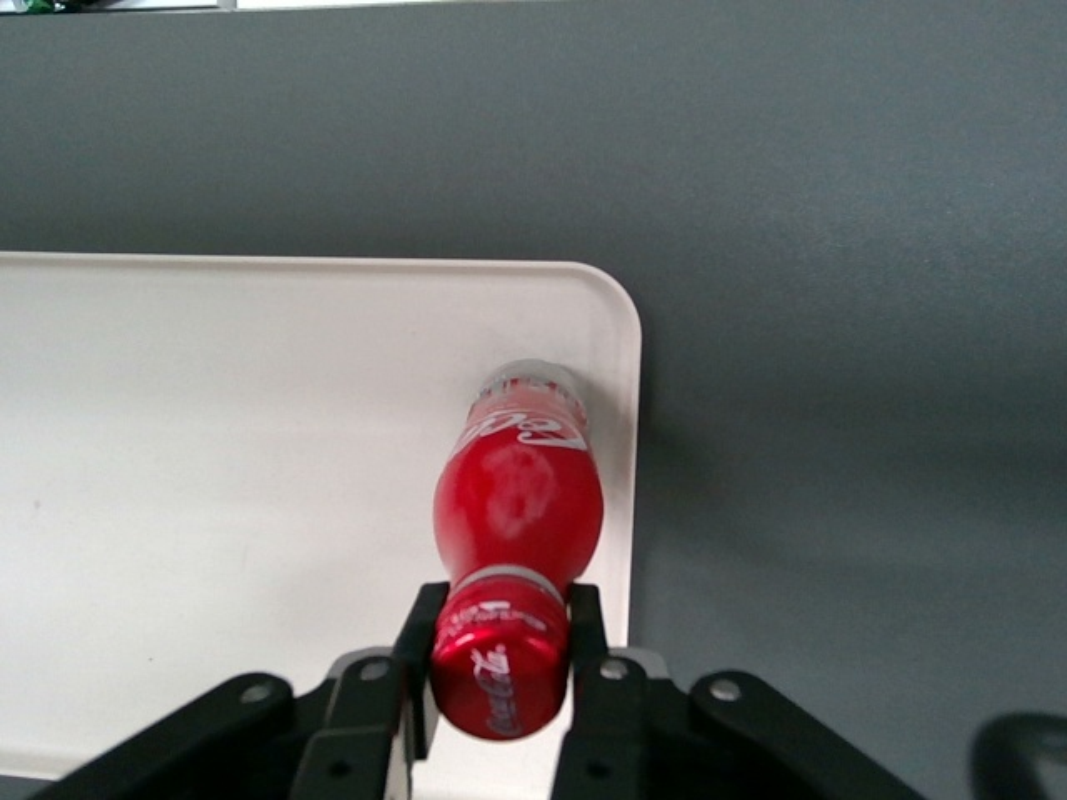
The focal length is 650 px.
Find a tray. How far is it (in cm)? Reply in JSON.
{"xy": [230, 429], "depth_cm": 31.4}
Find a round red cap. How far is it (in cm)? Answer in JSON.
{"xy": [497, 674], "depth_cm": 11.4}
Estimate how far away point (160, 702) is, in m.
0.323
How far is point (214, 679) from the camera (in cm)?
32.0
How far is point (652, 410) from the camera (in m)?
0.296
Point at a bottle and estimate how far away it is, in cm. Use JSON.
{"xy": [517, 499], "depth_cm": 15.8}
